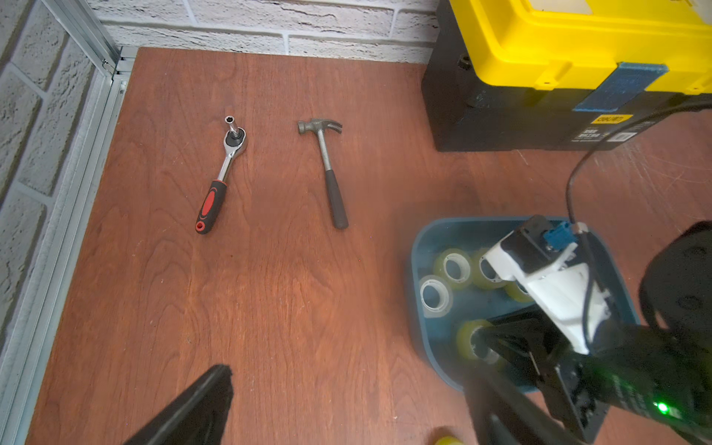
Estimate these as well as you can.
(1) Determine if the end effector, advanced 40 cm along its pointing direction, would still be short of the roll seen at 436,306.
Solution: No.
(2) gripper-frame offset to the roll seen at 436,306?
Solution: Right by 10.3 cm / down by 12.8 cm / forward by 16.7 cm.
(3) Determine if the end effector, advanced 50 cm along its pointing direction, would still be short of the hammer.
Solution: No.
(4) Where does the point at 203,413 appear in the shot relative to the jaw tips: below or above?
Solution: Below.
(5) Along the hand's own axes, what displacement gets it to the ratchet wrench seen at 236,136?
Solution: Left by 16.2 cm / up by 3.7 cm / forward by 30.8 cm.
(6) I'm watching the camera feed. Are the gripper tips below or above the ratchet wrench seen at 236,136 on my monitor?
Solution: Below.
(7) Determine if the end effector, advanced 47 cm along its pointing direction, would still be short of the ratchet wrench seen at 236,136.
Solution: No.
